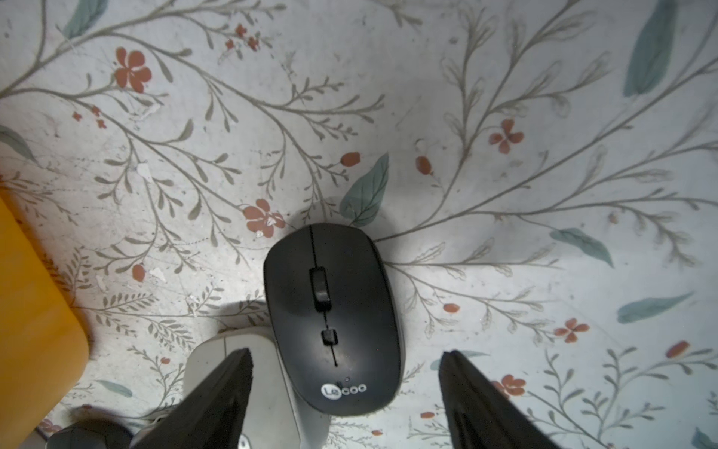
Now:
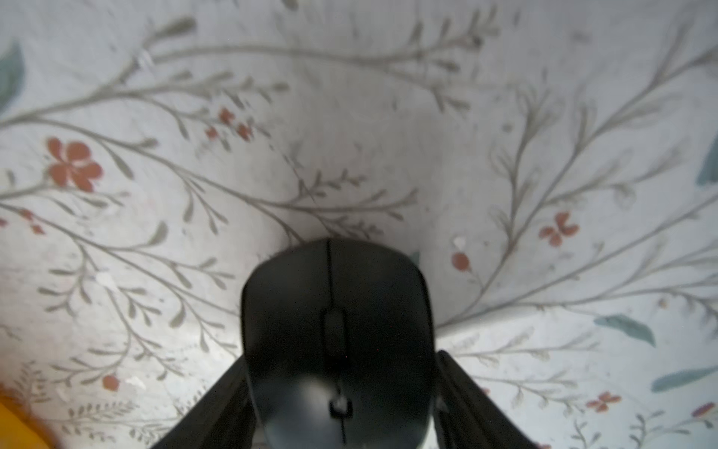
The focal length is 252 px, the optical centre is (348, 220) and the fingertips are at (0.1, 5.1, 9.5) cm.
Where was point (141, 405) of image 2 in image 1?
[160, 298]
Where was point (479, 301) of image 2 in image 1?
[442, 207]
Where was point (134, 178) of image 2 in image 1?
[172, 81]
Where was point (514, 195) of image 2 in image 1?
[464, 102]
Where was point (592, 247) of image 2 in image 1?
[538, 155]
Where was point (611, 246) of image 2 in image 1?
[555, 154]
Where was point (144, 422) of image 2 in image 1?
[161, 317]
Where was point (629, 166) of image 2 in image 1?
[561, 76]
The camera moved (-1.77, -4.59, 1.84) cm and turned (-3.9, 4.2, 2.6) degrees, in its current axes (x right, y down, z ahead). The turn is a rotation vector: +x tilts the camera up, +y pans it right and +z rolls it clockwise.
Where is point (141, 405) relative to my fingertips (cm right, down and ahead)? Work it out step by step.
Same point in image 1: (160, 298)
Lens distortion: small
Corrected for the turn = (160, 298) rotated by (3.9, -4.2, -2.6) degrees = (137, 293)
Shift in y = 293 - 405 = -112 px
Pixels from centre = 293 - 220 = 73 px
Depth = (focal length * move down - pixels from centre * move ahead) / shift = (252 * (-4.59) - 73 * 1.84) / (-112) = (-1156.68 - 134.32) / (-112) = -1291 / (-112) = 11.5 cm
Right of the camera ~ -9.4 cm
Down from the camera ~ 7.9 cm
Offset = (right, down, depth) - fingertips = (-9.4, 7.9, 11.5) - (0.1, 5.1, 9.5) = (-9.5, 2.8, 2.0) cm
Between the fingers? no
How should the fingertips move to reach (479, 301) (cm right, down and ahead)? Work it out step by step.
Same point in image 1: (442, 207)
Lens distortion: small
Corrected for the turn = (442, 207) rotated by (3.9, -4.2, -2.6) degrees = (421, 186)
Shift in y = 186 - 301 = -115 px
Pixels from centre = 186 - 220 = -34 px
Depth = (focal length * move down - pixels from centre * move ahead) / shift = (252 * (-4.59) - (-34) * 1.84) / (-115) = (-1156.68 - (-62.56)) / (-115) = -1094.12 / (-115) = 9.5 cm
Right of the camera ~ 5.0 cm
Down from the camera ~ 2.9 cm
Offset = (right, down, depth) - fingertips = (5.0, 2.9, 9.5) - (0.1, 5.1, 9.5) = (4.9, -2.2, 0.0) cm
Between the fingers? no
